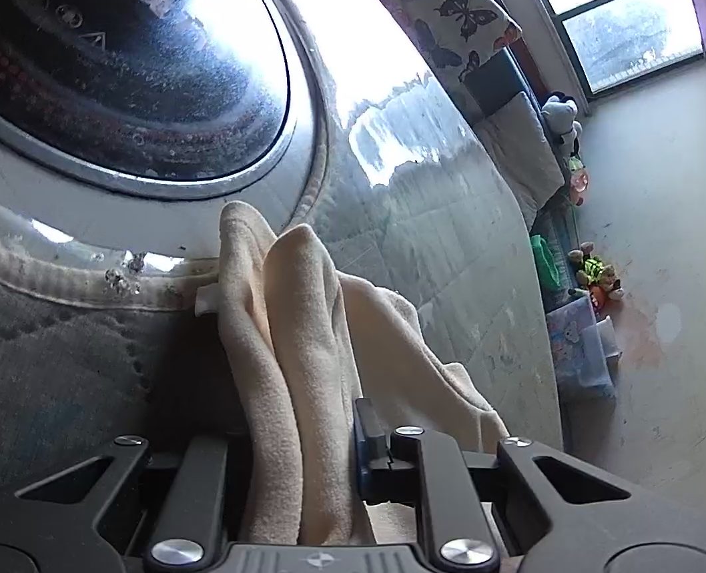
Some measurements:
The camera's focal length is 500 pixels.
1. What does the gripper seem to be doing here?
It seems to be handling a piece of soft cream fabric, perhaps to fold it or move it.
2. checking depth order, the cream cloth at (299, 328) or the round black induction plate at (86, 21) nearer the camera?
the cream cloth
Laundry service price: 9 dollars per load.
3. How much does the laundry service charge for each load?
It charges 9 dollars per load.
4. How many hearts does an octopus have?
Three
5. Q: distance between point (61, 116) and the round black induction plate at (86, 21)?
approx. 0.054 metres
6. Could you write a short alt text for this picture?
A dark gripper at a cream cloth beside a round, dark glossy panel, with soft toys along a pale wall in the background.
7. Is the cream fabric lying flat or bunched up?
Bunched up in folds
